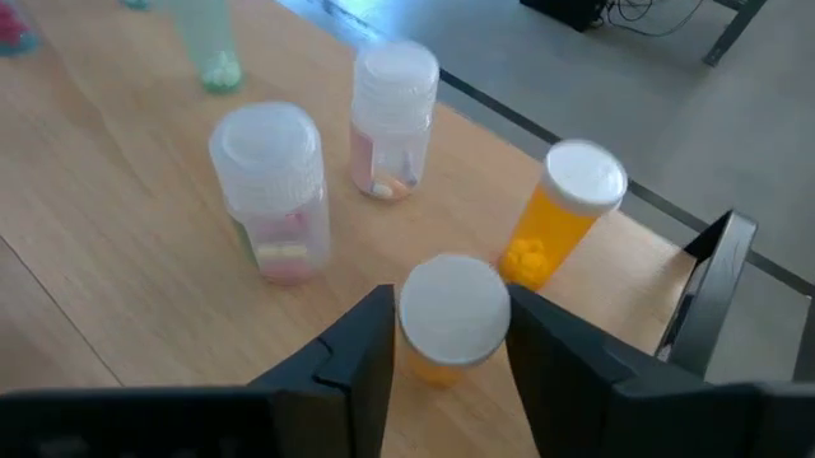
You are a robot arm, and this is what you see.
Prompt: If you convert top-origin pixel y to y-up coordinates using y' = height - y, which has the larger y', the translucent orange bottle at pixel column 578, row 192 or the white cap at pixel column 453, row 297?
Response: the translucent orange bottle

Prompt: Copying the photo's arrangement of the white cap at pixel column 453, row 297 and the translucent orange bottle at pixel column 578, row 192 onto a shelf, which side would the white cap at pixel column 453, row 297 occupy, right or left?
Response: left

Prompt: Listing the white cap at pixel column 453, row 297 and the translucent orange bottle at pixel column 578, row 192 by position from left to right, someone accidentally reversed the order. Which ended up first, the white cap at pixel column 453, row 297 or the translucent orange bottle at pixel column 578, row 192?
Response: the translucent orange bottle

